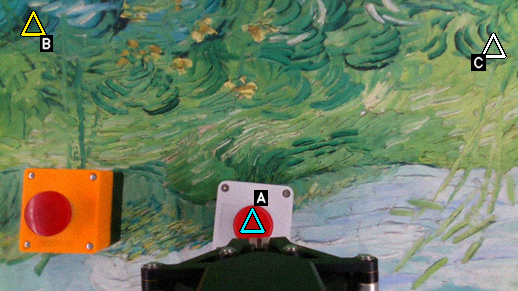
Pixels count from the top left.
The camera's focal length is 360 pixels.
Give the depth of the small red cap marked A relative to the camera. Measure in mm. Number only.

314

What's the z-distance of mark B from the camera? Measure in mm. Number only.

419

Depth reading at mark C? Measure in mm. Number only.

426

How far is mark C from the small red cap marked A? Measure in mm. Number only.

351

